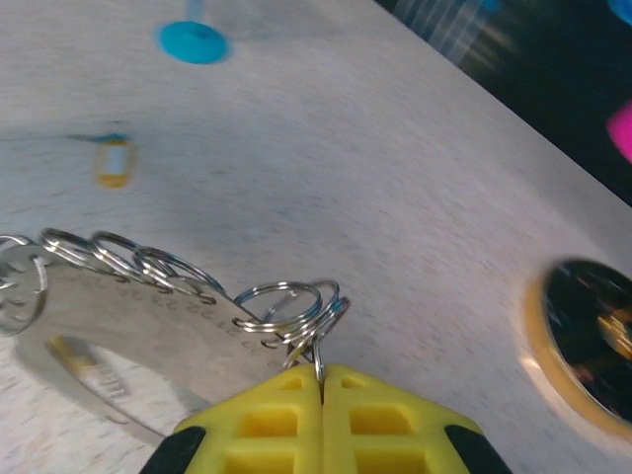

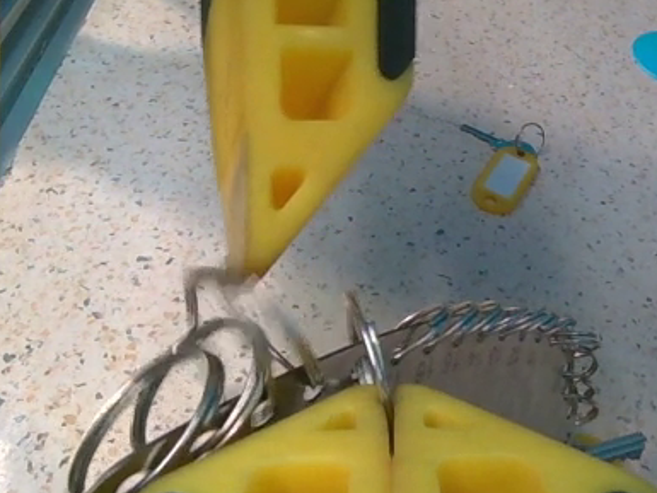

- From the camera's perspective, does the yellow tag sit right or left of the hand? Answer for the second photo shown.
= right
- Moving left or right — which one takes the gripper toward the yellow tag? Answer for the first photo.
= left
